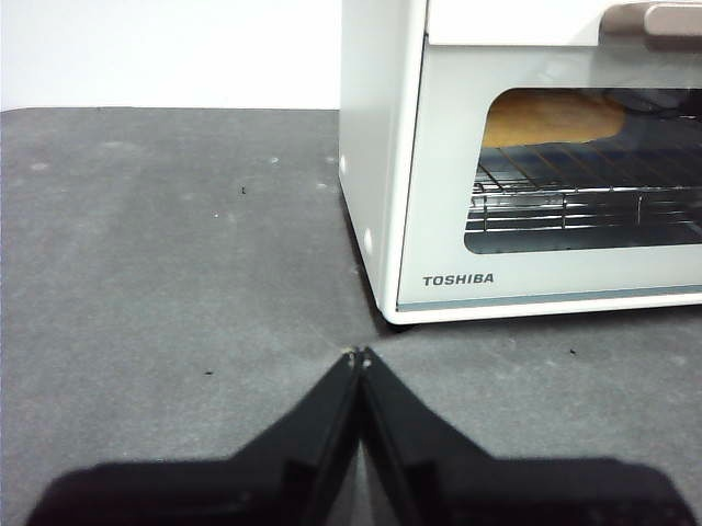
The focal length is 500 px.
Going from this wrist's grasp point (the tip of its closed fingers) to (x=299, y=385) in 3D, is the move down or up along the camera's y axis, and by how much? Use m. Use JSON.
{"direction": "down", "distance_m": 0.037}

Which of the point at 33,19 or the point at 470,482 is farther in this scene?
the point at 33,19

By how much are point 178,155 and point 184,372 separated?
33.8 centimetres

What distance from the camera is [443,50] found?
0.20 m

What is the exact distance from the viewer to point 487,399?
0.892 feet

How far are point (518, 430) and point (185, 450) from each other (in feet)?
0.54

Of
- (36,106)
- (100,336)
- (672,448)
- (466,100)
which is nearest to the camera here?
(466,100)

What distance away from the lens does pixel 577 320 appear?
0.33 m

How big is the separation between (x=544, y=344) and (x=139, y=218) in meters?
0.33

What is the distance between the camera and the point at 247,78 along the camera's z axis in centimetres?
68.2

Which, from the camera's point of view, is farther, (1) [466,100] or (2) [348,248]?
(2) [348,248]

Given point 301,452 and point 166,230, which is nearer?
point 301,452

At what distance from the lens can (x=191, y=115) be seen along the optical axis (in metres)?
0.66

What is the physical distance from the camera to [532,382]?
0.28m

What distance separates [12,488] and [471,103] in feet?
0.86

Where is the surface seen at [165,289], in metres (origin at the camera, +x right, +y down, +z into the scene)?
(-0.133, 0.018, 0.341)

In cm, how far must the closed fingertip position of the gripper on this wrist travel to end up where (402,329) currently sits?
19.6

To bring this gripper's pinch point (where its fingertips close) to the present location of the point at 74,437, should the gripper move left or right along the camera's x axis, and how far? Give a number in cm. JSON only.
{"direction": "left", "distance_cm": 13.8}

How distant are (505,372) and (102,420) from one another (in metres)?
0.22

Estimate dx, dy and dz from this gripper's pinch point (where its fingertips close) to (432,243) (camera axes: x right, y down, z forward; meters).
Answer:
(0.038, -0.040, 0.137)

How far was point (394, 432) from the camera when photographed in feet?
0.28

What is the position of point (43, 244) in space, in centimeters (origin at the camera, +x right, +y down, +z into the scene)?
(-24.1, -1.4, 38.1)

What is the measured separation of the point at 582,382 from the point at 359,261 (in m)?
0.17

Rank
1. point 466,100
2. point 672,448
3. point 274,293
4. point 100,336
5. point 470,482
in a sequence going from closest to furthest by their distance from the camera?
point 470,482 → point 466,100 → point 672,448 → point 100,336 → point 274,293

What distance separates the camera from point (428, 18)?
198mm

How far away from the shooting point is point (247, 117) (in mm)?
668

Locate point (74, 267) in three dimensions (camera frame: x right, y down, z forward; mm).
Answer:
(-204, 3, 358)
